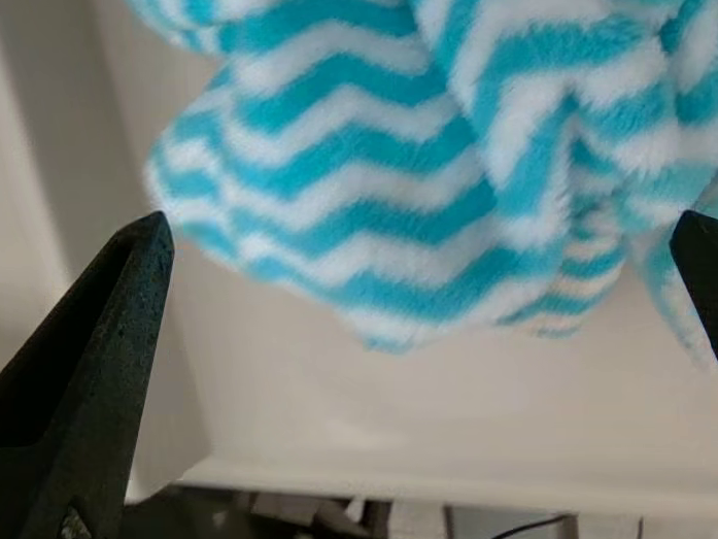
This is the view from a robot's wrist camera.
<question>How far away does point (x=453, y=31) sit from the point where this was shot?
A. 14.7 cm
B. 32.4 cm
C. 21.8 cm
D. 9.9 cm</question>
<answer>A</answer>
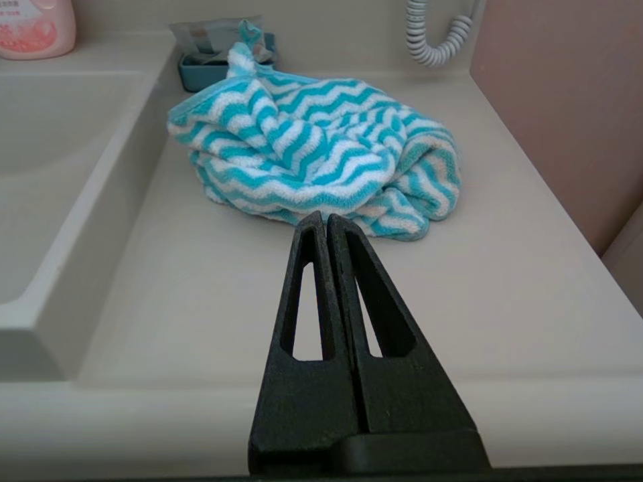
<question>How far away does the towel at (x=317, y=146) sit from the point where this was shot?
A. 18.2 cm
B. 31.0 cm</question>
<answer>B</answer>
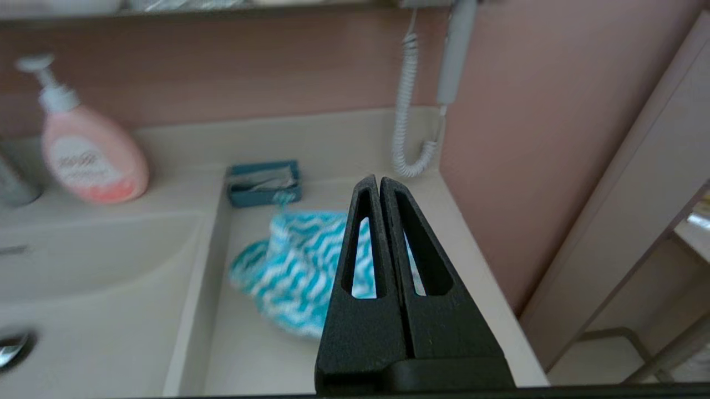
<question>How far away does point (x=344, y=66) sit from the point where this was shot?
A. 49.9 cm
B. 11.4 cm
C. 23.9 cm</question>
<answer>A</answer>
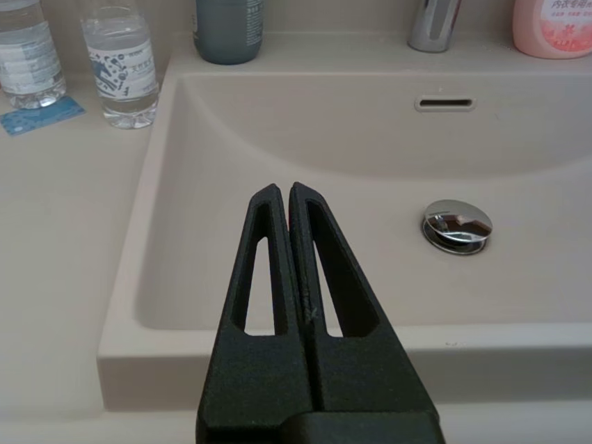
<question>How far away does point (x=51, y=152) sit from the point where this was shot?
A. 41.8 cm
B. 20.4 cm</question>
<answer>A</answer>
